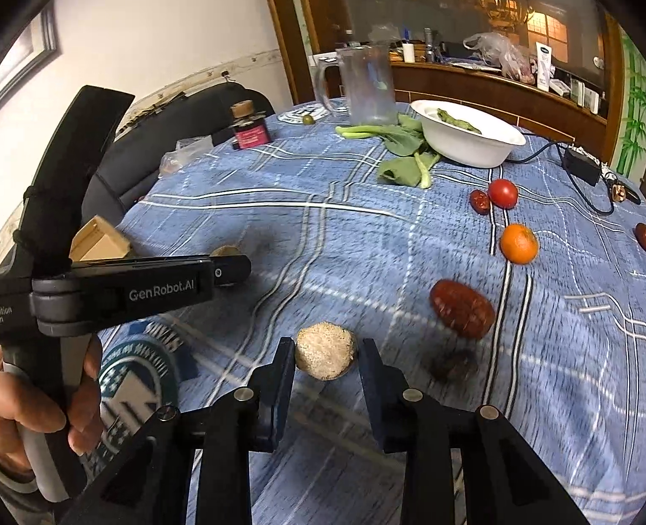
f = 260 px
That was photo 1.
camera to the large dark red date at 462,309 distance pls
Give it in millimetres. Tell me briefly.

Somewhere near 128 mm.

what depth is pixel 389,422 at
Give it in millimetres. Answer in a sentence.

That's 64 mm.

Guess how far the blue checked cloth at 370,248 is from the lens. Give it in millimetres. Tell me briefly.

Close to 191 mm.

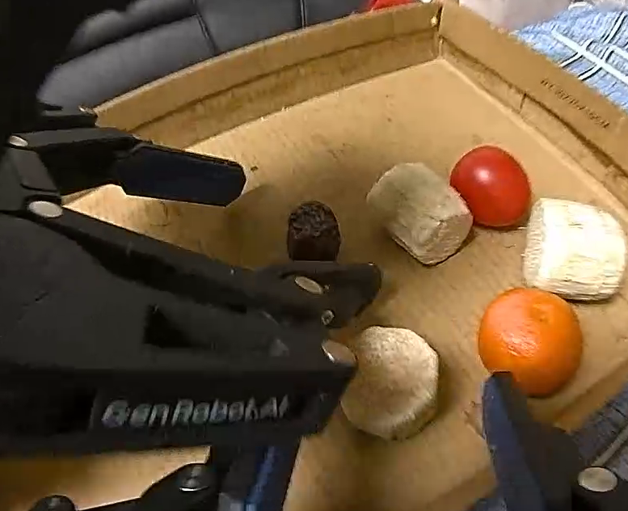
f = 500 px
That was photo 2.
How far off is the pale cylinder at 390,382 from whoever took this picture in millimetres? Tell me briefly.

130 mm from the camera.

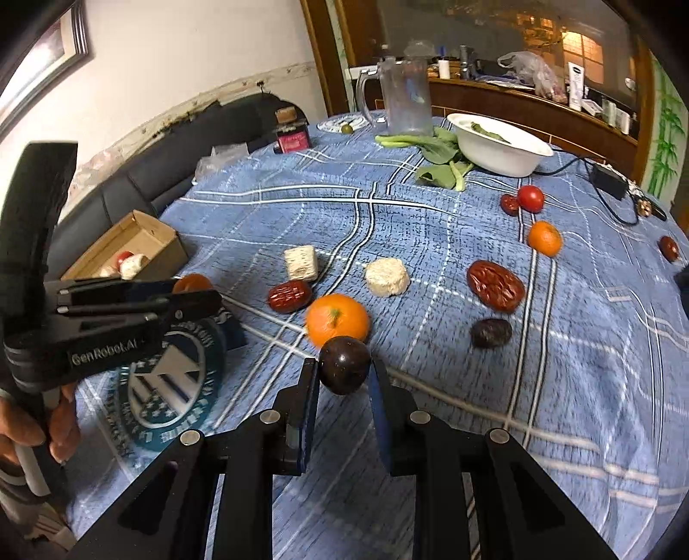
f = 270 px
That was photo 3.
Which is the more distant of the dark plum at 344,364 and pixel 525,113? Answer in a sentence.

I'd go with pixel 525,113.

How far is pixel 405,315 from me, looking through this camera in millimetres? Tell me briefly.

Looks like 167 mm.

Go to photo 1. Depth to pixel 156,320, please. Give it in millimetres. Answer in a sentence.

The depth is 185 mm.

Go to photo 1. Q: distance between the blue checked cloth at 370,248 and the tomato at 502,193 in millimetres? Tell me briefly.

146 mm

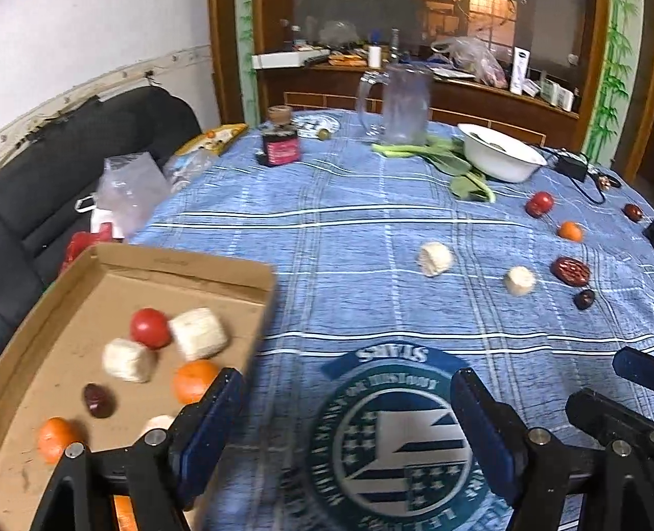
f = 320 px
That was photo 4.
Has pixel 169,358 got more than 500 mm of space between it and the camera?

nope

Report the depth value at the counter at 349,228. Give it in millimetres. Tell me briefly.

Approximately 321 mm.

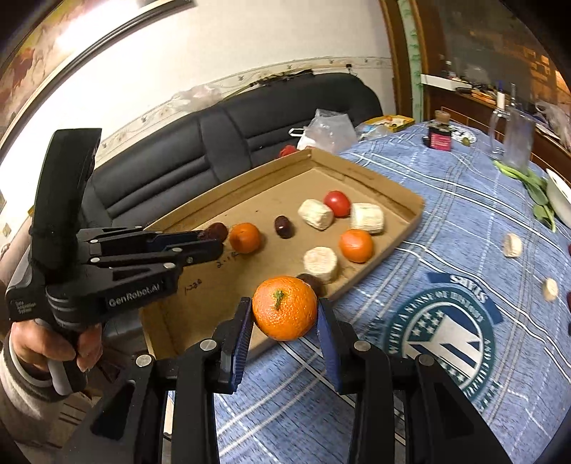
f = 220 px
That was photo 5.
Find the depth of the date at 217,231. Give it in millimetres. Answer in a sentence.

I'd say 188 mm.

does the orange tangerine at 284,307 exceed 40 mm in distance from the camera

yep

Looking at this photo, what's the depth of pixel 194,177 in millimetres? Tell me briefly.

Estimated at 934 mm.

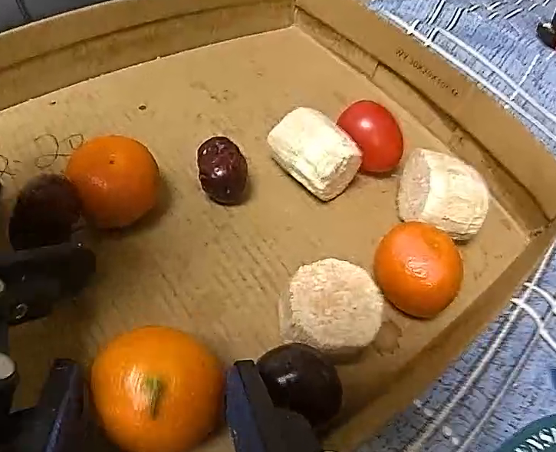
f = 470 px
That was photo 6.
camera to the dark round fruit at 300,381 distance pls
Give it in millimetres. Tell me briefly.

Looks like 123 mm.

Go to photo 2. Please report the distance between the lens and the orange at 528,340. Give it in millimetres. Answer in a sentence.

I'd estimate 129 mm.

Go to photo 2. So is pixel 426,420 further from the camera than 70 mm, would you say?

yep

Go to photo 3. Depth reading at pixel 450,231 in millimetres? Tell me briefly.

185 mm from the camera.

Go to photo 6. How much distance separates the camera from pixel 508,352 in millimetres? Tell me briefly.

Looks like 170 mm.

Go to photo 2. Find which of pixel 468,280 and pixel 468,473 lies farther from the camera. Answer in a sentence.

It would be pixel 468,280.

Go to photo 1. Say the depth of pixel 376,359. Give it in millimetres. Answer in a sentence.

I'd say 96 mm.

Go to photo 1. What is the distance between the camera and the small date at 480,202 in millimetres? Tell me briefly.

About 202 mm.

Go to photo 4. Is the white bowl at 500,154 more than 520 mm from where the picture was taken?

nope

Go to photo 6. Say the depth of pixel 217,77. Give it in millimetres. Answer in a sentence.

I'd say 233 mm.

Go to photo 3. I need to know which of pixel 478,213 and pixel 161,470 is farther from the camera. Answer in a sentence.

Pixel 478,213 is the farther one.

